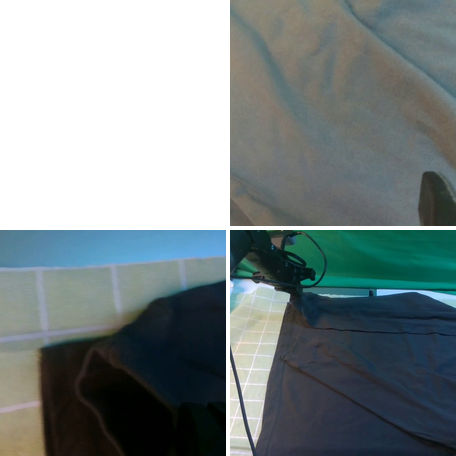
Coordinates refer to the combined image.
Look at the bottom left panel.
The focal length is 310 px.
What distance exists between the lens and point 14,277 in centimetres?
17.5

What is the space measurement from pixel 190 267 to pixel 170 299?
0.030m

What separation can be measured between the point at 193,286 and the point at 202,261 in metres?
0.019

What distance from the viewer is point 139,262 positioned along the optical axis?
0.210 metres

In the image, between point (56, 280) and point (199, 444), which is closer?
point (199, 444)

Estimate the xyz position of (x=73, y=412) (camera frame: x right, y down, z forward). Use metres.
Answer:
(-0.023, 0.040, 0.177)

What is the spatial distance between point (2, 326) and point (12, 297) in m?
0.018

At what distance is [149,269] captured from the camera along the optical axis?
20.8cm

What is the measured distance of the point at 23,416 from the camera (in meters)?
0.166

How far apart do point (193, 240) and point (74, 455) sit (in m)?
0.168

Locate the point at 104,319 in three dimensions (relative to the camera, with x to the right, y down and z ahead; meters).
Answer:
(-0.005, -0.015, 0.192)

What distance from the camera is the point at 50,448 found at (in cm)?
17.0

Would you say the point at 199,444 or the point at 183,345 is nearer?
the point at 199,444

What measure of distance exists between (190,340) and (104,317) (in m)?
0.063

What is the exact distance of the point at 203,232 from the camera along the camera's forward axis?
0.237m

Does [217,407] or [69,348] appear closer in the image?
[217,407]

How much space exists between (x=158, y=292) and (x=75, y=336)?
0.064 m

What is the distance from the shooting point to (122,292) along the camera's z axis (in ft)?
0.652

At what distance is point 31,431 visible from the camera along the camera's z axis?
16.7cm

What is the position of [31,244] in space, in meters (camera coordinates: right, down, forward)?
(-0.050, -0.061, 0.190)

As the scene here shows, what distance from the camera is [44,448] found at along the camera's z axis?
16.9 cm
